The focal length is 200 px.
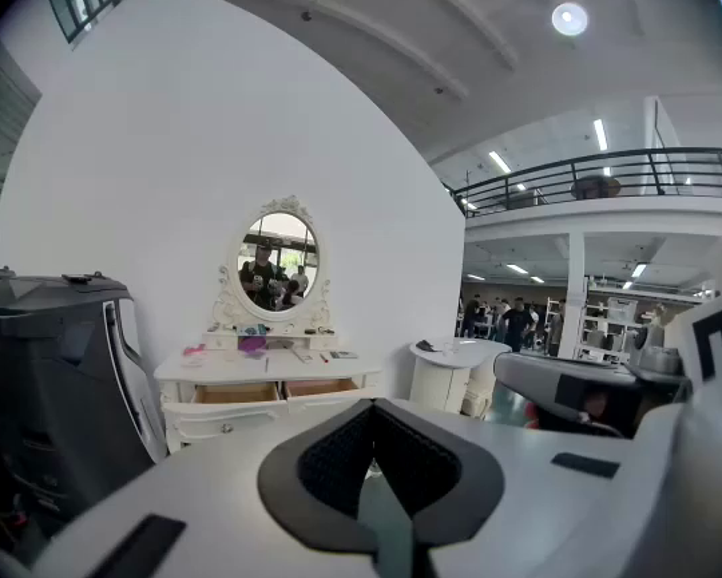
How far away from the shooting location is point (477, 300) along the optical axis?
4501mm

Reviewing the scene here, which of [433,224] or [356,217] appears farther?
[433,224]

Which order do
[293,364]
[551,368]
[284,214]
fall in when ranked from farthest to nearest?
[284,214] > [293,364] > [551,368]

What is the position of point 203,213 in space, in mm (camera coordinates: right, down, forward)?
(-804, -398, 871)

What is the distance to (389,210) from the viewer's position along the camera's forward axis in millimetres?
1421

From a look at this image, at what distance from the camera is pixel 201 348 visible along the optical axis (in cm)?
75.7

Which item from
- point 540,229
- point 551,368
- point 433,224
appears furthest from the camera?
point 540,229

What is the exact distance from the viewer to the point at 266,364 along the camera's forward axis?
31.38 inches

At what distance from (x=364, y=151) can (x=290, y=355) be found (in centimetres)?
139.7

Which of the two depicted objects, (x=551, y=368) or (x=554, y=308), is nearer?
(x=551, y=368)

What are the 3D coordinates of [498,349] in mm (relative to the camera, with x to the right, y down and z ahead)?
(1169, 508, 1459)

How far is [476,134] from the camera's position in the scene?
370.7 centimetres

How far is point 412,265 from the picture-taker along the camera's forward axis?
1.556 meters

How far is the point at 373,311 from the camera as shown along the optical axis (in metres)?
1.389

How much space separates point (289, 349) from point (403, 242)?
1085 mm

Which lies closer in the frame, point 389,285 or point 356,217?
point 356,217

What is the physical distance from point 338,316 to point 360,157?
109.9 centimetres

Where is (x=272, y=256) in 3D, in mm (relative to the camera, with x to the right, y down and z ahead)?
(-496, -187, 1081)

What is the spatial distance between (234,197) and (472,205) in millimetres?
4403

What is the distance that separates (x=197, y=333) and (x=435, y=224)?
6.173 feet

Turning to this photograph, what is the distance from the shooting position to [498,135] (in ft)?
11.470

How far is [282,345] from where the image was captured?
1.040 m

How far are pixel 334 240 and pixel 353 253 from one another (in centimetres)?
15.0
